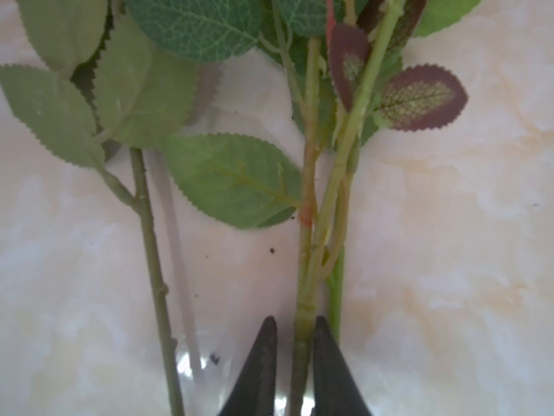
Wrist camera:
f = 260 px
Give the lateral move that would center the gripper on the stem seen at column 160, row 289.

left 5 cm

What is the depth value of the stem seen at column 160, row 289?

9 cm

